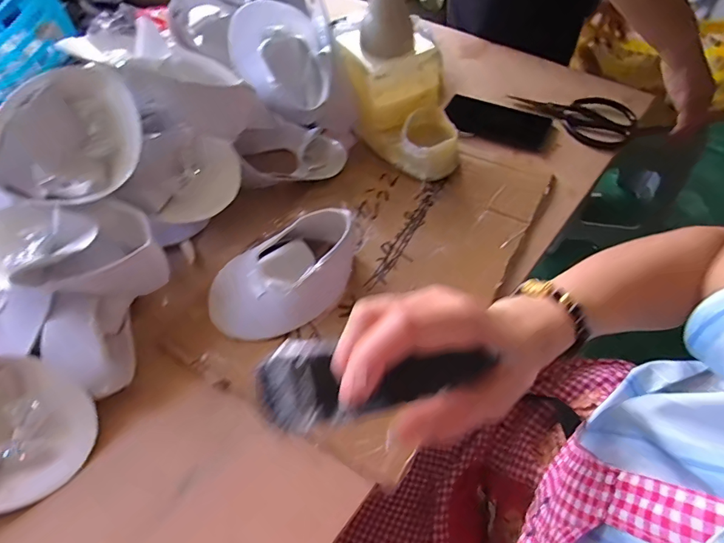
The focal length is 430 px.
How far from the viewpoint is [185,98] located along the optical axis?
0.442m

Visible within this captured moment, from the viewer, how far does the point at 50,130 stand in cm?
44.8

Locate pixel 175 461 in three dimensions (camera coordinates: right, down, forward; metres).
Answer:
(-0.158, 0.162, 0.380)

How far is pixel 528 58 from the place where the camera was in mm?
716

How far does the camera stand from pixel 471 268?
1.556ft

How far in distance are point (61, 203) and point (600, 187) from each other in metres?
1.585

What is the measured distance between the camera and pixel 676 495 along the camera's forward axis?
0.629 feet

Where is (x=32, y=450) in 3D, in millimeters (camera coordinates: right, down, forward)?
(-282, 154, 390)

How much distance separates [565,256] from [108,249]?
1.264m

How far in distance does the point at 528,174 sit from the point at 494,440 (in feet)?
1.121

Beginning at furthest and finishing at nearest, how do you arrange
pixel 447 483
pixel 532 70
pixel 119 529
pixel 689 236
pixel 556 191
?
pixel 532 70
pixel 556 191
pixel 447 483
pixel 119 529
pixel 689 236

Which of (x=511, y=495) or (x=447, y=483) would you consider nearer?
(x=511, y=495)

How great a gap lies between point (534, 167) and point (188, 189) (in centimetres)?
43.1

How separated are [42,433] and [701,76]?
908mm

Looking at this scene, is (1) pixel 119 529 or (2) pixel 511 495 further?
(2) pixel 511 495

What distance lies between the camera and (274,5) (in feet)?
1.889

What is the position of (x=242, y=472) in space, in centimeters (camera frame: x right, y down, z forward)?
(-10.0, 16.9, 37.2)

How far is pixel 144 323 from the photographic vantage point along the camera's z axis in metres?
0.466

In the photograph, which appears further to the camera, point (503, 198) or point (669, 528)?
point (503, 198)

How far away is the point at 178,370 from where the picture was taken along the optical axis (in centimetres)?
42.7

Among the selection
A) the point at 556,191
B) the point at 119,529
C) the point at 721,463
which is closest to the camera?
the point at 721,463

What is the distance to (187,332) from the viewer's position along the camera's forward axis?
455 millimetres

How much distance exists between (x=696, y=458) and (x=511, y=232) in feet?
1.120
